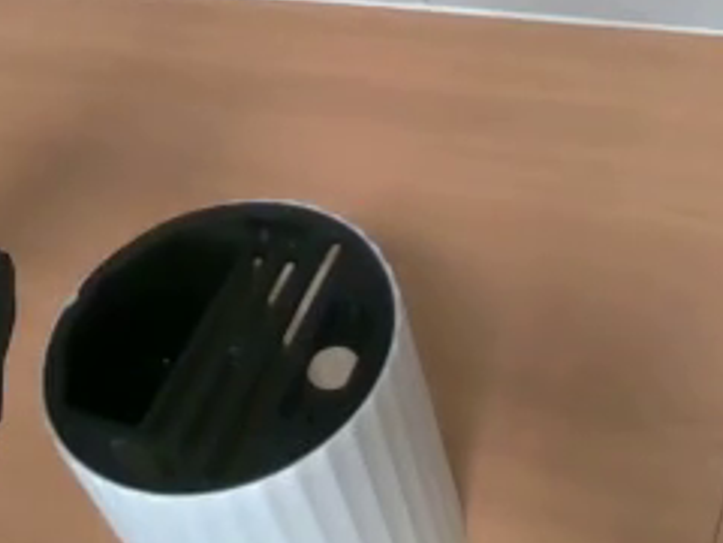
depth of the holder at pixel (275, 517)
Spell it out.
Answer: thirty-six centimetres
Which one is farther, camera-wise: point (173, 131) or point (534, 529)?
Answer: point (173, 131)
I want to know how far point (91, 82) is from the camera. Spell it out.
Answer: ninety centimetres
How far is point (420, 155) from where the picture was taken? Spell it out.
Answer: seventy-six centimetres
Taking point (378, 309) as the closer one, how much farther is point (516, 146)? Spell it out.
Answer: thirty-five centimetres
Looking at this photo, what's the depth of point (221, 140)? Spell it out.
Answer: eighty-two centimetres
